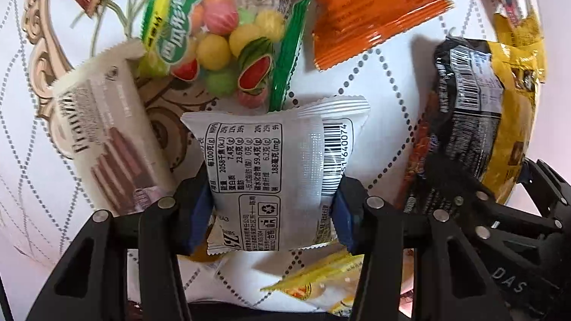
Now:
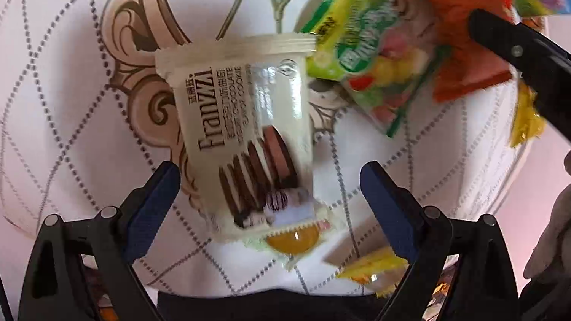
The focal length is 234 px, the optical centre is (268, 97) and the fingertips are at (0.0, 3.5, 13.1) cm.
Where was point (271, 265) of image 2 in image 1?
[197, 274]
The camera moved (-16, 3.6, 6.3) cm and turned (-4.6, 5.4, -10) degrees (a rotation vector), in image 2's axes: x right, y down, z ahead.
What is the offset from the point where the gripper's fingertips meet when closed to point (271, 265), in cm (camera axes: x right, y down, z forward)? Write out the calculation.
In image 1: (197, 274)
Lens distortion: too large to triangulate
Depth by eye ~ 13.6 cm
Right of the camera ~ 0.2 cm
Down from the camera ~ 12.1 cm
From the fingertips = (right, down, depth) - fingertips = (0.2, 12.1, 13.6) - (0.0, 3.5, 13.1) = (0.2, 8.6, 0.5) cm
If I closed now, would that point be between the fingertips? no
